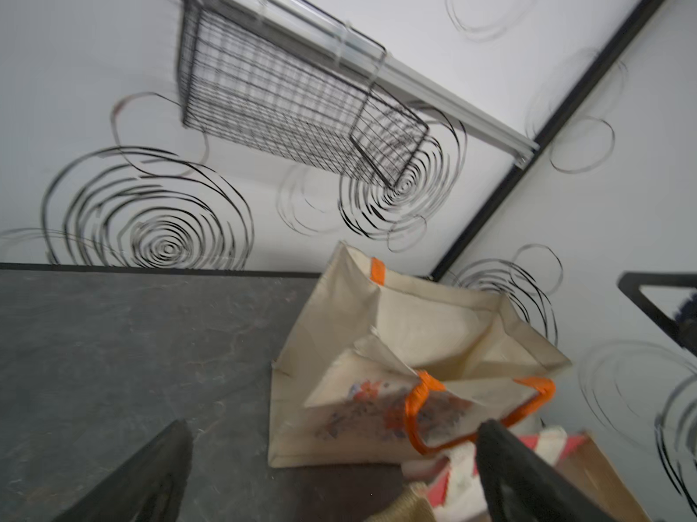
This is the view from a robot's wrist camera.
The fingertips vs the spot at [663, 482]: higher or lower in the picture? higher
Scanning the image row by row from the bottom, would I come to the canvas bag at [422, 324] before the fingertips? no
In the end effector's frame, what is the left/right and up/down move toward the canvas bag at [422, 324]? right 13.7 cm, then down 20.0 cm
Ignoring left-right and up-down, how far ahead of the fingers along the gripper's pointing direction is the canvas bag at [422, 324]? 30.7 cm
